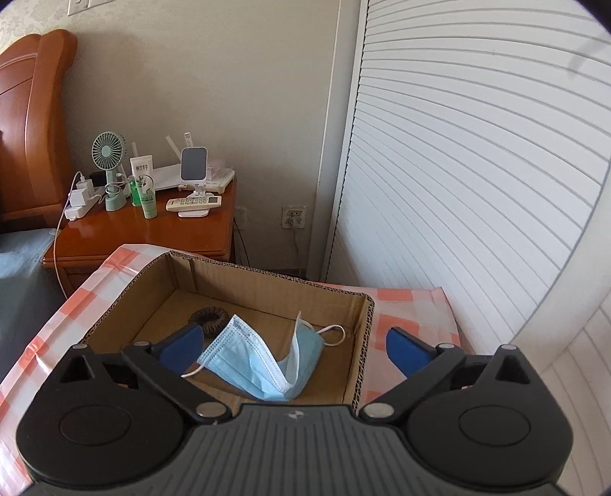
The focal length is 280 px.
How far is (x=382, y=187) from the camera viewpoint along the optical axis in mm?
625

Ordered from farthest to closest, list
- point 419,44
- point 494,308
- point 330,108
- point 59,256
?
1. point 330,108
2. point 59,256
3. point 419,44
4. point 494,308

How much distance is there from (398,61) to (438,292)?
47.6 cm

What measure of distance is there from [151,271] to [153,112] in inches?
26.18

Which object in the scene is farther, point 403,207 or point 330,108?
point 330,108

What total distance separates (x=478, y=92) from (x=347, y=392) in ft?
1.346

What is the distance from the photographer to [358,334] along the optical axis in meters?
0.294

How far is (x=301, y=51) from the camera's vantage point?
26.23 inches

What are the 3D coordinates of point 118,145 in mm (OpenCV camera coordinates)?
(-456, -299, 585)

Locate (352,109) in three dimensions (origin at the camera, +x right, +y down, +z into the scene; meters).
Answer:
(0.165, -0.446, 0.741)

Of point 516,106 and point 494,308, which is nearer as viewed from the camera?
point 516,106

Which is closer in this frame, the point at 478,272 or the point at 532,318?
the point at 532,318

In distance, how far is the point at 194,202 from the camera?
25.35 inches

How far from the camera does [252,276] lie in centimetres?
31.5

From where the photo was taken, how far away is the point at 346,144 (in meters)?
0.814

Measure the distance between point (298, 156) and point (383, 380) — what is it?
2.511 feet

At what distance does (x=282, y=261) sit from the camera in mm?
1144

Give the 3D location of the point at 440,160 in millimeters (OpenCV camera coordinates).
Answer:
(234, -165, 400)

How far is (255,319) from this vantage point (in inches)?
13.25

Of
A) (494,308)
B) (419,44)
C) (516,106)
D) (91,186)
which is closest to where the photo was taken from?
(516,106)

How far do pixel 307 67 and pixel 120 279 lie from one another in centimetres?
74.6

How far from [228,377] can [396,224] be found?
1.504 feet

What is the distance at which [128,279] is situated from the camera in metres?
0.387
